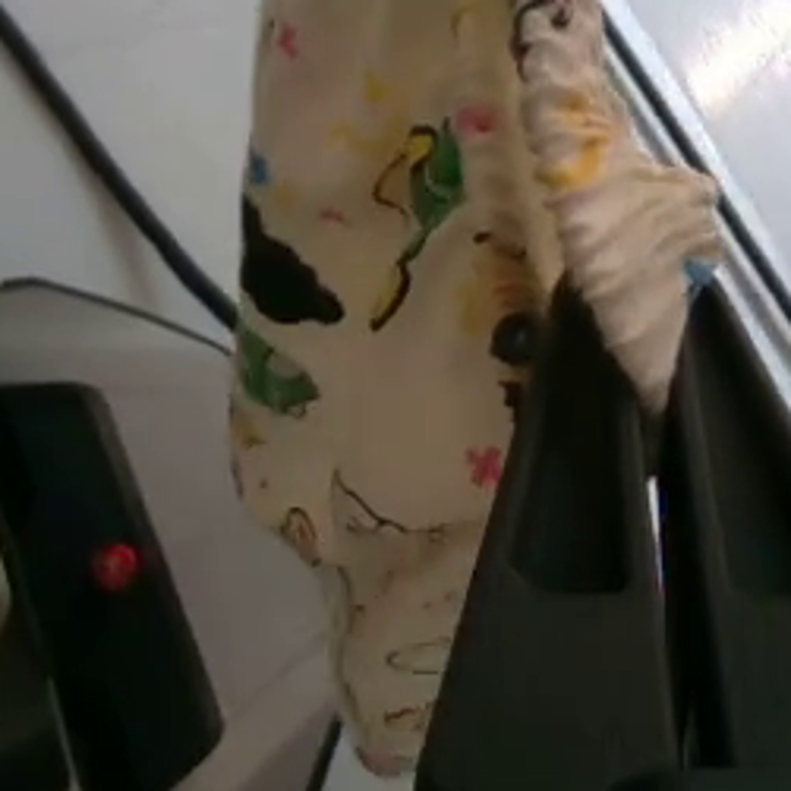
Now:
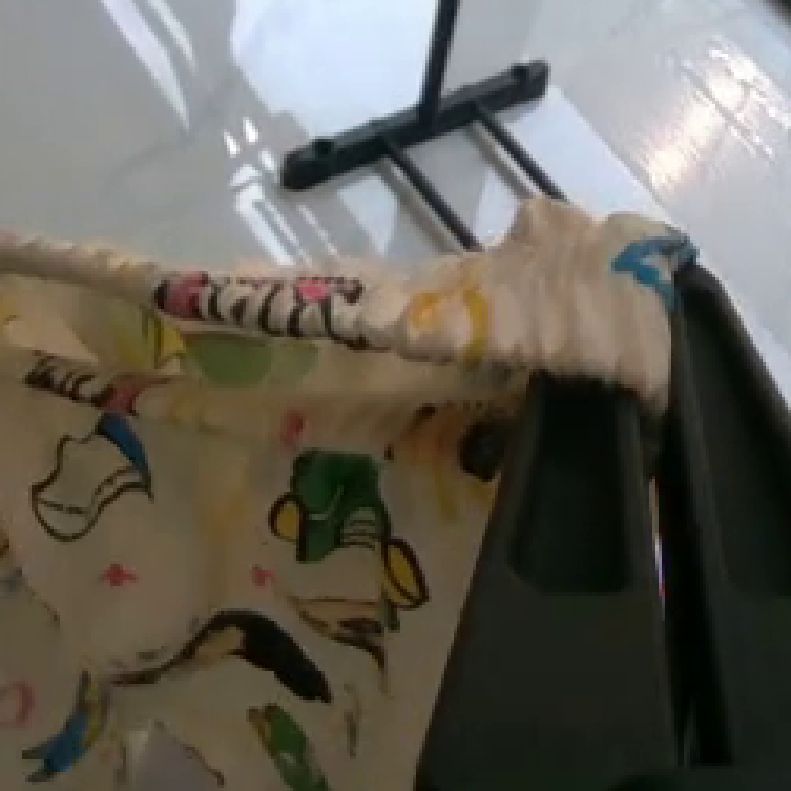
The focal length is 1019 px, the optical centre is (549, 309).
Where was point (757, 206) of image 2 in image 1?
out of view
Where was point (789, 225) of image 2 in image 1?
out of view
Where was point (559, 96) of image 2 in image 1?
out of view
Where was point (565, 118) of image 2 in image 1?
out of view
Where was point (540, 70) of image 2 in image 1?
out of view
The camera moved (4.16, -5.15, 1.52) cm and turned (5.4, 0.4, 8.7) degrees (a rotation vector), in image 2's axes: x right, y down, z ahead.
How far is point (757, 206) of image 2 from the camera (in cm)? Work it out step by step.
Same point in image 1: out of view, so can't triangulate
Depth ~ 122.8 cm
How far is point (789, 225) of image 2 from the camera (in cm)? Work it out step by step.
Same point in image 1: out of view, so can't triangulate
Depth ~ 122.1 cm
